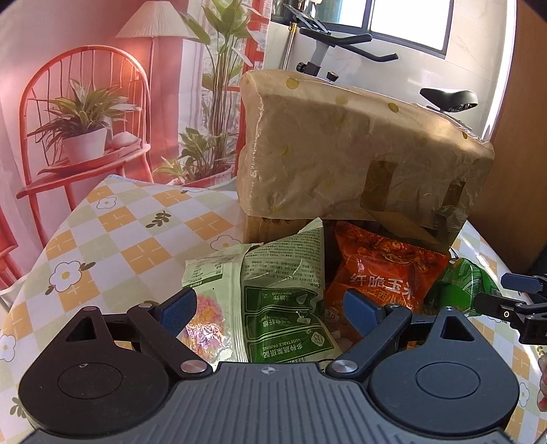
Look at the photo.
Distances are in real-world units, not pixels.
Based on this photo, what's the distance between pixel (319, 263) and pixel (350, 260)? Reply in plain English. My estimate is 4.1 cm.
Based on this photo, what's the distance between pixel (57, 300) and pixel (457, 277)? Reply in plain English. My estimate is 46.0 cm.
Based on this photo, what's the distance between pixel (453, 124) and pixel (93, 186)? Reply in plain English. My estimate is 79.2 cm.
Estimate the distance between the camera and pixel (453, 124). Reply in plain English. 17.4 cm or so.
